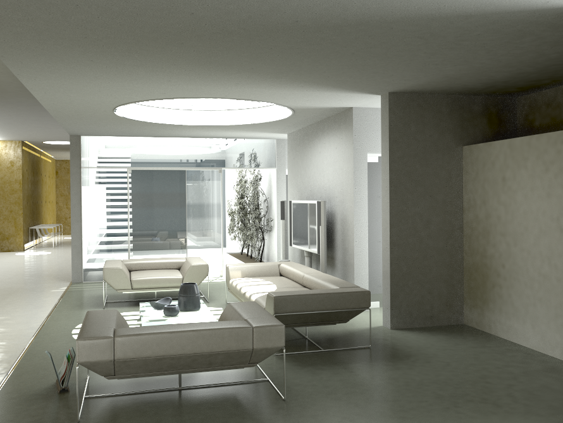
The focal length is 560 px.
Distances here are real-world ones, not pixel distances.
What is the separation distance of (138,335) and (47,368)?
1701 millimetres

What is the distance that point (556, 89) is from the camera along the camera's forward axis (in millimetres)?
6199

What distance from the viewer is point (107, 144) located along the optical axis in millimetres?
10365

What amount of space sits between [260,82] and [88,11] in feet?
8.06

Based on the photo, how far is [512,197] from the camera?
5.80 metres

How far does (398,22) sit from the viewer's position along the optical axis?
3.82 metres

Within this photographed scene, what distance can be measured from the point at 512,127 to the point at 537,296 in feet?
7.50

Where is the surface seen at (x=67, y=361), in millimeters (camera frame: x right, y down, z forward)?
(-1704, 1195, 4456)

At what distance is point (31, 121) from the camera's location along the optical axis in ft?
41.2

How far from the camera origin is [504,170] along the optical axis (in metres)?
5.91

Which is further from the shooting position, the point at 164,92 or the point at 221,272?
the point at 221,272

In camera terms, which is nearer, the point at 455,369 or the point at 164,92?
the point at 455,369

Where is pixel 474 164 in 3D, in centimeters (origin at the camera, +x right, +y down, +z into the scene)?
(220, -53, 643)

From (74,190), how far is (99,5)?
7.40 metres

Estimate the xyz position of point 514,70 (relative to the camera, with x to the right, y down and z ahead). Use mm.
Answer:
(2216, -1339, 5347)

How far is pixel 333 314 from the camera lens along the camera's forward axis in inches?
221

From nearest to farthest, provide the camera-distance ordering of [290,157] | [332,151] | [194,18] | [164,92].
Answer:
[194,18], [164,92], [332,151], [290,157]

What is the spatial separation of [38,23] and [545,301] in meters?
4.93

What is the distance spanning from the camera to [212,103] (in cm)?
858

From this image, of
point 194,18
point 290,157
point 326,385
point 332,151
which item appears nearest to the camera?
point 194,18

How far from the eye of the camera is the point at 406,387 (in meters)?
4.47

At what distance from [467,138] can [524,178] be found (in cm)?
117

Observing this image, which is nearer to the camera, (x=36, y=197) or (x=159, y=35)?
(x=159, y=35)
